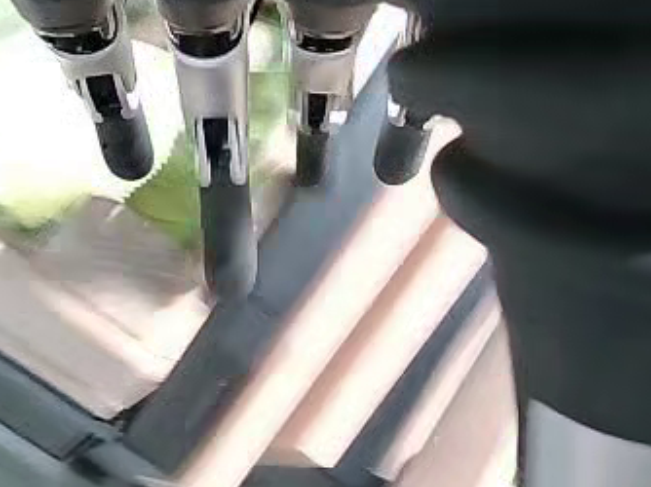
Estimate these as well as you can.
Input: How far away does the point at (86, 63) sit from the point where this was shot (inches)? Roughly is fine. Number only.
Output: 5
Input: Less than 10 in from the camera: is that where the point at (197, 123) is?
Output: Yes.
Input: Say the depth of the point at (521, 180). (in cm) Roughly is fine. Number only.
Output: 6
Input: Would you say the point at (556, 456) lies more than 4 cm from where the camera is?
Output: Yes.
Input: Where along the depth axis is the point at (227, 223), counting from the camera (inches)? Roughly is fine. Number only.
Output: 6
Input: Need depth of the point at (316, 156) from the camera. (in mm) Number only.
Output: 158
